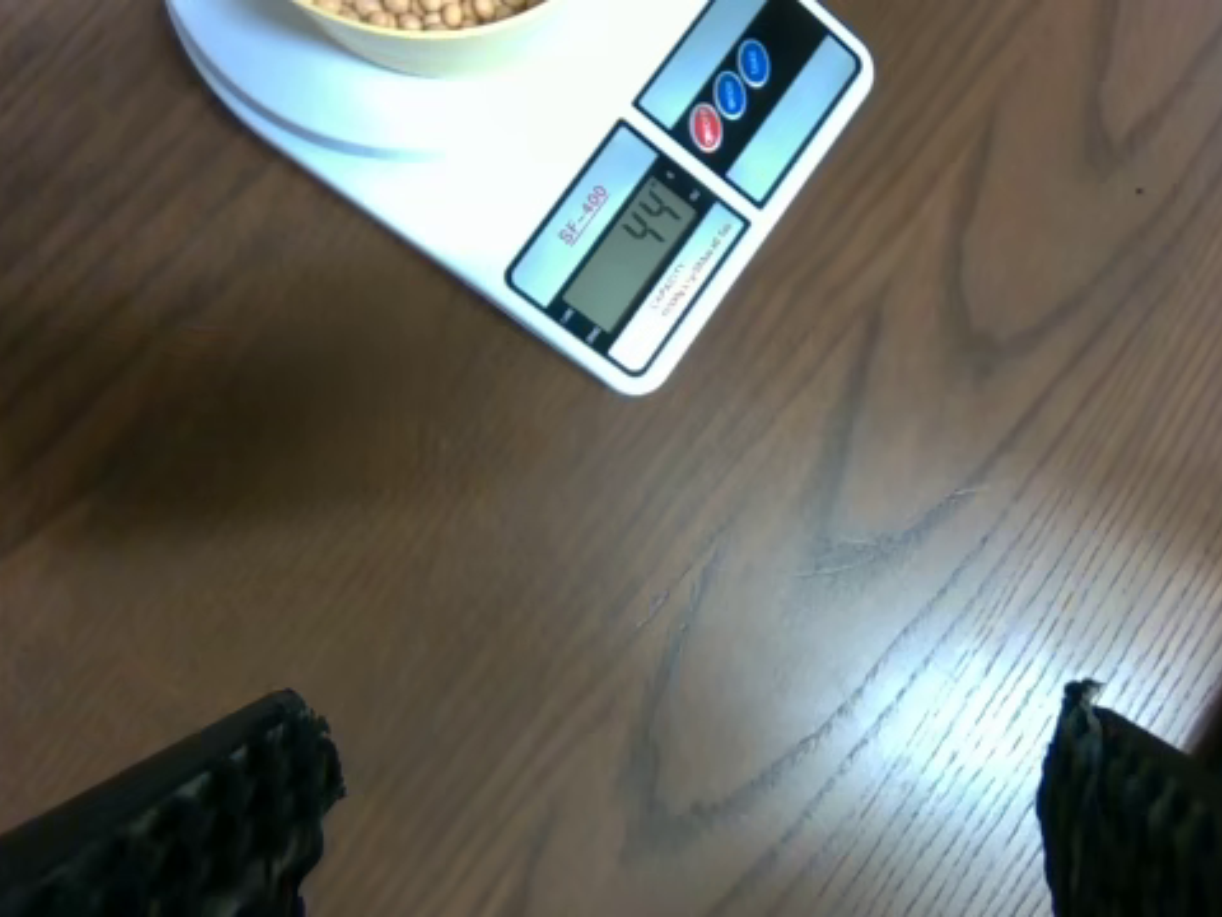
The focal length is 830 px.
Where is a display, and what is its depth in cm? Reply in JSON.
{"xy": [653, 220], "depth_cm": 27.7}
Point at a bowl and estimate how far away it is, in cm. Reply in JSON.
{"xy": [477, 49], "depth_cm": 22.3}
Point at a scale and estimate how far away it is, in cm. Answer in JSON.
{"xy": [591, 174], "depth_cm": 27.1}
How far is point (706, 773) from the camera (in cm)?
28.9
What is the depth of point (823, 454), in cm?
30.0
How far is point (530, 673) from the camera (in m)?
0.282
